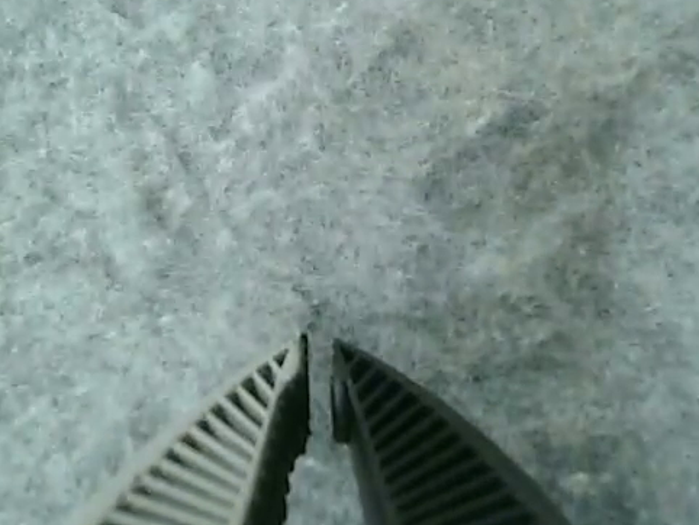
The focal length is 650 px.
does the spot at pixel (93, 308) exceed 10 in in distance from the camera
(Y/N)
N
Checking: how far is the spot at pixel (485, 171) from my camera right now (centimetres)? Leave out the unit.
15.7
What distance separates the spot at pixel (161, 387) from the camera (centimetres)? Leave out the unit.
15.4
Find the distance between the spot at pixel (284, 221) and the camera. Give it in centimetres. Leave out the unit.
15.9
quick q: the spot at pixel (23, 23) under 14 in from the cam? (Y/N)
Y
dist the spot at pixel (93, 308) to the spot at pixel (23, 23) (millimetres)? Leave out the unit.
79
